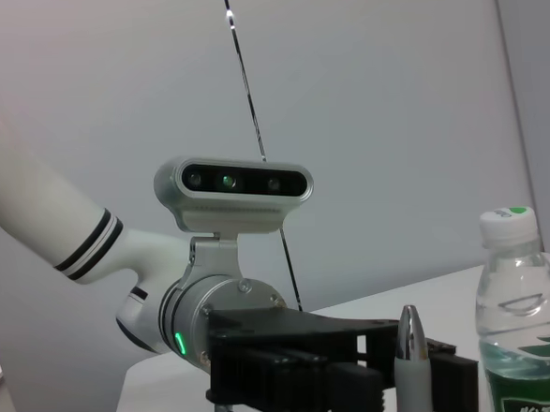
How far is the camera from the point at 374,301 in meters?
0.764

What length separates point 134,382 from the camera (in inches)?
26.75

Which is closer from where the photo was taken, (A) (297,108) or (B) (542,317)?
(B) (542,317)

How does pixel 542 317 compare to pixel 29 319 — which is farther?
pixel 29 319

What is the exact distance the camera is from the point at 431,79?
791 mm

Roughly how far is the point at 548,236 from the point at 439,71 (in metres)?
0.274

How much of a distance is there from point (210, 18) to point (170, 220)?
0.277 meters

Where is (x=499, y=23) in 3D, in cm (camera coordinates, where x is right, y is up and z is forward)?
(30.5, 24.8, 78.2)

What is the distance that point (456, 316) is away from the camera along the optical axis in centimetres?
65.4

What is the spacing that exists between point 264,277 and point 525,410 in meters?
0.491

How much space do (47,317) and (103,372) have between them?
0.339 feet

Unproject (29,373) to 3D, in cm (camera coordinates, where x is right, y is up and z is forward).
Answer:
(-32.3, -22.1, 75.3)

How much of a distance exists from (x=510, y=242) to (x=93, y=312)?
0.570 m

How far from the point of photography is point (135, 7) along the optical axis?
75.5cm

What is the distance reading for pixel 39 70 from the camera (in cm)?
74.3

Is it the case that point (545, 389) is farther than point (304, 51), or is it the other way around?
point (304, 51)

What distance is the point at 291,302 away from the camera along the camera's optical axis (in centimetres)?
81.8

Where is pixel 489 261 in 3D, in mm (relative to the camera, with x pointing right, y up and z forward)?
(135, -35, 358)

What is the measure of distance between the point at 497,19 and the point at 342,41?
0.213m

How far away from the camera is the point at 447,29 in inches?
30.83

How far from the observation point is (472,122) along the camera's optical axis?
2.624ft
